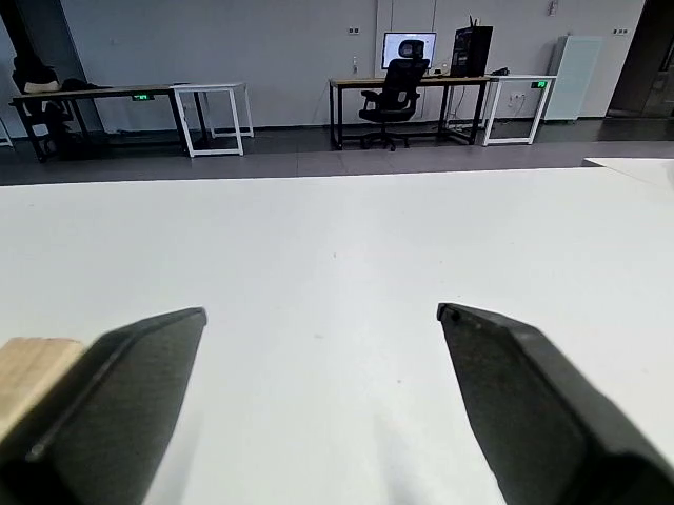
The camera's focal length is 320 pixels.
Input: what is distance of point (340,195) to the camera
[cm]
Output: The depth is 38.2 cm.
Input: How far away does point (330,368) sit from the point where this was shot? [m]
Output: Depth: 0.178 m.
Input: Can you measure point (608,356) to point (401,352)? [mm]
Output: Somewhere around 121 mm.
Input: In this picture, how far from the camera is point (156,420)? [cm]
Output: It's 7.4 cm away.
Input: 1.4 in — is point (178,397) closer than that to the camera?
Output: No
